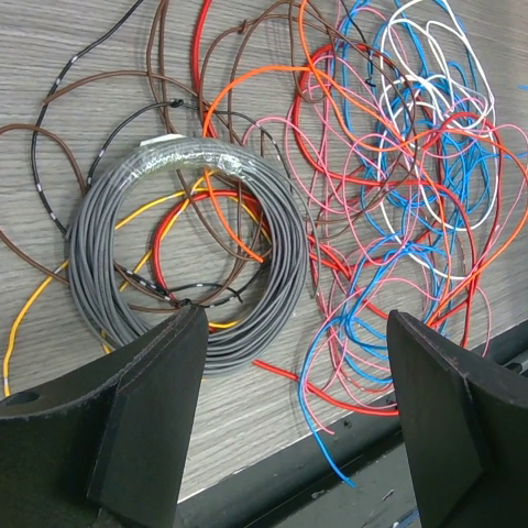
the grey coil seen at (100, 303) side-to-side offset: Left 8 centimeters
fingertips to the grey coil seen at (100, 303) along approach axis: 2 centimeters
